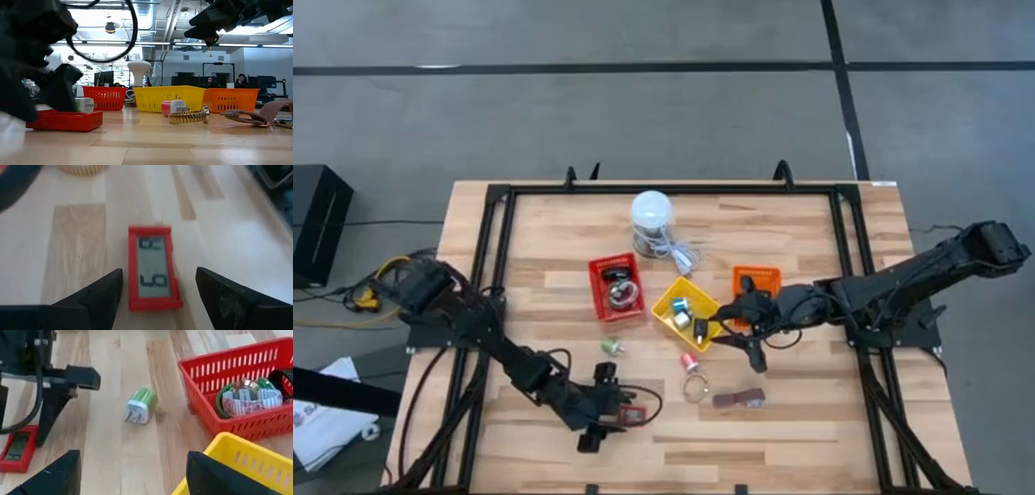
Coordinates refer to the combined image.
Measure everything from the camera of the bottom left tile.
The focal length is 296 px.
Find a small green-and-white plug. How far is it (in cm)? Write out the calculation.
Location: (139, 404)
Endpoints: (136, 423), (145, 388)
Apparent size = sqrt((145 - 136)^2 + (423 - 388)^2) = 36 px
Physical size ≈ 4.6 cm
Depth = focal length * physical size / apparent size = 296 * 4.6 / 36 = 37.8 cm
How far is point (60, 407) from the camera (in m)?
0.358
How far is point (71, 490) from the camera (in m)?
0.088
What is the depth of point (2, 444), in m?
0.375
